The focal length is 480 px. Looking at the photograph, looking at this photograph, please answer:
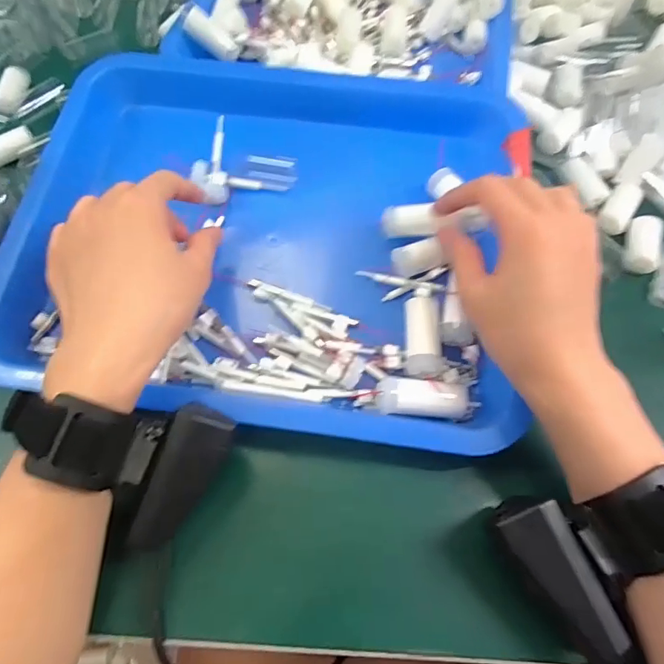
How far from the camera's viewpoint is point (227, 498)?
26.4cm

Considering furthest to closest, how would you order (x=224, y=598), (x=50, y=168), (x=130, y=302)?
1. (x=50, y=168)
2. (x=224, y=598)
3. (x=130, y=302)

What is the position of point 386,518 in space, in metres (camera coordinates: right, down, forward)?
(0.030, 0.104, 0.271)

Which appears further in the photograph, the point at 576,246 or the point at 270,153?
the point at 270,153

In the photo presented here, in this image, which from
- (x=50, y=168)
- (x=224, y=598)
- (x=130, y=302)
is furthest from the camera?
(x=50, y=168)

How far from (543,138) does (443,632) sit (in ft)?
1.157

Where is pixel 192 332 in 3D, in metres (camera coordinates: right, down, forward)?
(-0.089, 0.000, 0.304)

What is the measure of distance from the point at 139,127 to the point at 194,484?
0.293m

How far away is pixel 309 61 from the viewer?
0.380 m

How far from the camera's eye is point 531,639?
24.0 centimetres

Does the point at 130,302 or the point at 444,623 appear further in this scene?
the point at 444,623

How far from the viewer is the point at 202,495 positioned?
10.20 inches

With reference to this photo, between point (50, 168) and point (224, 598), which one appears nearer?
point (224, 598)

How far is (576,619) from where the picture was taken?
224 millimetres

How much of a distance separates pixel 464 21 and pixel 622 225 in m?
0.238

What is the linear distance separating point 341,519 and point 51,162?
301 millimetres

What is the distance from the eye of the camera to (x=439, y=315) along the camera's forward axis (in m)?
0.303

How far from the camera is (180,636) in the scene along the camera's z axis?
23.9 cm

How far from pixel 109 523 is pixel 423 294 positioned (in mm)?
217

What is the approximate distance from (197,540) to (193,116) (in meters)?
0.339

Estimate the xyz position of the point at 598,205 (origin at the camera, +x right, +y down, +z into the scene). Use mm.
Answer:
(200, -95, 365)

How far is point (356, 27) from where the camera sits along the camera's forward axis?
0.406 m

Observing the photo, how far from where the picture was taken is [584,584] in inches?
8.71
